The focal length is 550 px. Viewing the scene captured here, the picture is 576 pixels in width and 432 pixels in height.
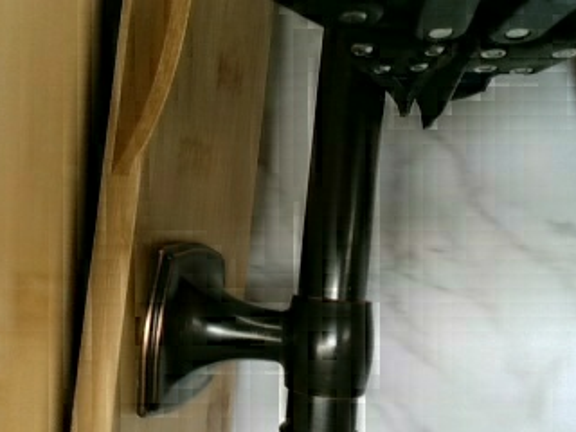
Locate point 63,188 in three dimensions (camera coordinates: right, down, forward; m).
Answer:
(-0.057, -0.007, 0.143)

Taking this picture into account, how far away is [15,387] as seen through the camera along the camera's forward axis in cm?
14.1

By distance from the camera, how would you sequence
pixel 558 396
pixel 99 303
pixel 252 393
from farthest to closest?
pixel 252 393 > pixel 558 396 > pixel 99 303

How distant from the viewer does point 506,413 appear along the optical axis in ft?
0.753

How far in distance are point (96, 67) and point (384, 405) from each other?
18.0cm

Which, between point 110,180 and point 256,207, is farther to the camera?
point 256,207

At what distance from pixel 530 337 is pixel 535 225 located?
1.85 inches

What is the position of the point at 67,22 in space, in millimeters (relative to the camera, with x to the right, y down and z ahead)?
(-57, -50, 146)

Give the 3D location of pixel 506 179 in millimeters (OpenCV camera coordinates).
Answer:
(95, -16, 238)

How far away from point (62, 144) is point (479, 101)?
17.7 centimetres

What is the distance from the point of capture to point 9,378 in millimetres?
141

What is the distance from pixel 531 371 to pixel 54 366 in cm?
18.4

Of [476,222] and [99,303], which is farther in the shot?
[476,222]

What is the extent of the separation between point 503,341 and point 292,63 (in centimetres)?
15.8

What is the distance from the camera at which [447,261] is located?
0.241 metres

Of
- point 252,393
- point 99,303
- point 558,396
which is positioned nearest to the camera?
point 99,303

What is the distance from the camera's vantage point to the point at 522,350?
0.755ft

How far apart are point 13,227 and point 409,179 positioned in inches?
6.45

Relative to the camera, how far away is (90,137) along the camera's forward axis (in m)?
0.146

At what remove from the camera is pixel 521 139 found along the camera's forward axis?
238 mm

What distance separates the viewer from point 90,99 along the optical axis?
14.7 centimetres

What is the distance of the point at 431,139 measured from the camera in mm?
249

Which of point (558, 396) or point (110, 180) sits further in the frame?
point (558, 396)
